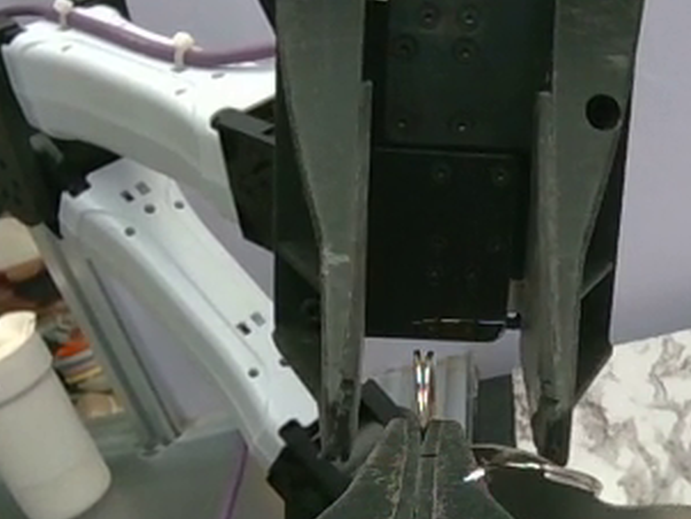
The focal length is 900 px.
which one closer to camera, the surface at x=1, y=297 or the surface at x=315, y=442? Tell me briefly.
Pretty sure it's the surface at x=315, y=442.
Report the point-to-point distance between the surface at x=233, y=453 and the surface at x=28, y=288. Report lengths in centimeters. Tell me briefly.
Around 166.6 centimetres.
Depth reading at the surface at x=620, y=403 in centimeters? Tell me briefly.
The camera is 67.5 centimetres from the surface at x=620, y=403.
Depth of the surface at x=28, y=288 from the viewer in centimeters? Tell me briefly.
232.3 centimetres or so.
